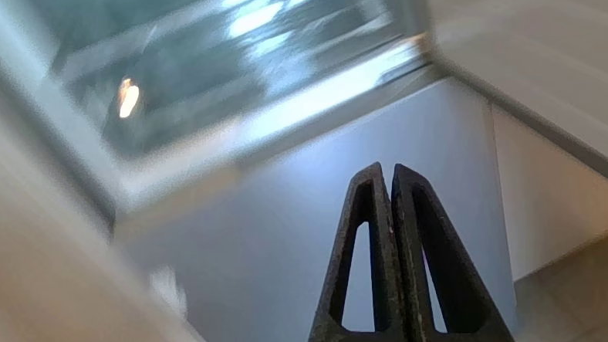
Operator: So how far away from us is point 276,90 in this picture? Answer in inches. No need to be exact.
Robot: 32
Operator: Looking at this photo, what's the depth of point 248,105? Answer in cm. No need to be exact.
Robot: 81
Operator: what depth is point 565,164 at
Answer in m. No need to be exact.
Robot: 1.05
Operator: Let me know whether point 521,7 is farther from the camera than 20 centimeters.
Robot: Yes
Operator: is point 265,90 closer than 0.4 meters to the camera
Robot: No
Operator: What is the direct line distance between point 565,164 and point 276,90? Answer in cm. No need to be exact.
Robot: 68
